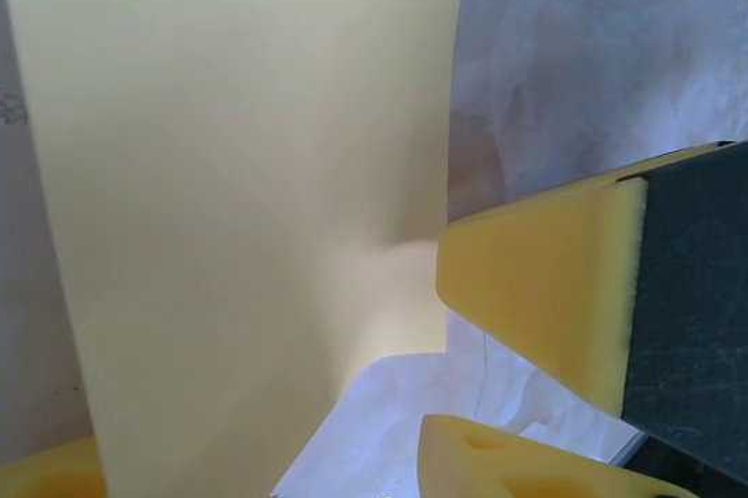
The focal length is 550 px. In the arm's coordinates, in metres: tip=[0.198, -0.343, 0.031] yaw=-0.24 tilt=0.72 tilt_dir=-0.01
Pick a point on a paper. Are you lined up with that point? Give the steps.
Paper: pixel (235, 180)
Spot straight below the gripper: (285, 418)
Offset right in the image ≈ -0.006 m
Offset up in the image ≈ 0.044 m
Image right, in the arm's axes = (cos(yaw), sin(yaw)) = (cos(-0.24), sin(-0.24)) = (0.971, -0.238)
Image up, in the arm's axes = (-sin(yaw), cos(yaw)) = (0.238, 0.971)
Move = offset right × image right + offset up × image up = -0.006 × (0.971, -0.238) + 0.044 × (0.238, 0.971) = (0.005, 0.044) m
Target = tip + move = (0.198, -0.343) + (0.005, 0.044) = (0.203, -0.299) m
Distance to move = √(0.005² + 0.044²) = 0.044 m
Lined up (within 0.02 m)? 0.044 ≥ 0.02, so no
